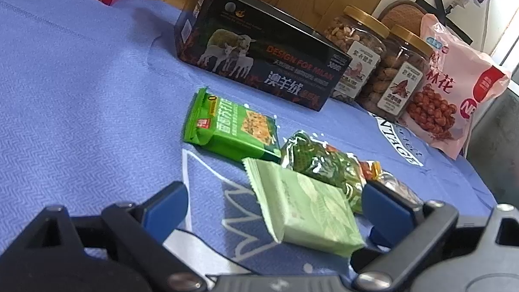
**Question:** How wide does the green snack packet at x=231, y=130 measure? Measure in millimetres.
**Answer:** 70 millimetres

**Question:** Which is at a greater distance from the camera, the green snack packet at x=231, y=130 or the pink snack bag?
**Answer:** the pink snack bag

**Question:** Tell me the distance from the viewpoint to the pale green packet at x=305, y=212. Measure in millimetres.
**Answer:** 183 millimetres

